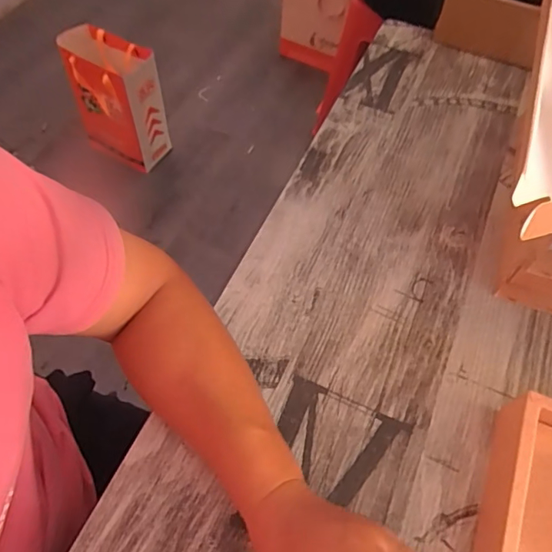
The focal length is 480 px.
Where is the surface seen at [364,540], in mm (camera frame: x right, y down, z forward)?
(52, 156, 283)

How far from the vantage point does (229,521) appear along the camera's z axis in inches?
15.04

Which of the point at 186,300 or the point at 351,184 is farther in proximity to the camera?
the point at 351,184

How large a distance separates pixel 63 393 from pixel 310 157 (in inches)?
16.94

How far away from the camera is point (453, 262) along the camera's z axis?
527 millimetres

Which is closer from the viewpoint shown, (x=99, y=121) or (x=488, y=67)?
(x=488, y=67)

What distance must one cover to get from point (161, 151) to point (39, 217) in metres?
1.323

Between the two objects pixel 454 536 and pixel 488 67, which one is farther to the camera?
pixel 488 67

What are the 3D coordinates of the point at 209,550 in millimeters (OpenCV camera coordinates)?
(-52, 213, 373)

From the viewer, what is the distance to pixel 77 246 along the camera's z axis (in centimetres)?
32.5

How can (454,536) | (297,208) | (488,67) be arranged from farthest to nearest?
(488,67)
(297,208)
(454,536)

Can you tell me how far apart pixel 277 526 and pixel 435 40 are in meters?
0.733

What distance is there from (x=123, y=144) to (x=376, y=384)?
1.347 metres

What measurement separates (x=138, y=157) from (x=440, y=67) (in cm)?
108.7

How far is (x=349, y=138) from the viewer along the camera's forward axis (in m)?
0.623

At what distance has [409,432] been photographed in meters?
0.428

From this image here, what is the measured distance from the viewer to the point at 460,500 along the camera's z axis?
401 mm

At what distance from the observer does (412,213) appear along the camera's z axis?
557mm

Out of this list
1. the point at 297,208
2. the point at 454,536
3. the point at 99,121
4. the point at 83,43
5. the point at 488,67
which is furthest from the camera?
the point at 99,121

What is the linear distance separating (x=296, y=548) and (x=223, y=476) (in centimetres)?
7.8

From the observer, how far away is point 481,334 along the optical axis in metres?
0.482

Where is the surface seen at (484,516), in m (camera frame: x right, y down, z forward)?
(0.171, 0.197, 0.393)

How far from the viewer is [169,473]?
0.403 meters
